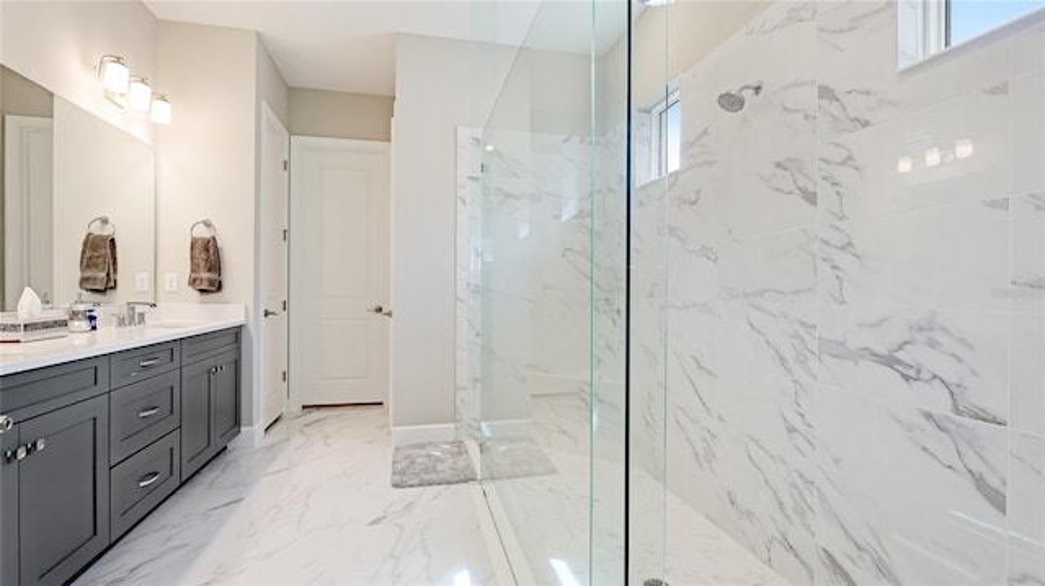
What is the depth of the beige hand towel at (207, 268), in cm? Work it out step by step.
Opposite edges: (205, 236), (205, 293)
Physical size ≈ 35.1 cm
Size in pixels = 293 - 236 = 57 px
Focal length ≈ 500 px
Depth = focal length * physical size / size in pixels = 500 * 35.1 / 57 = 307.9 cm
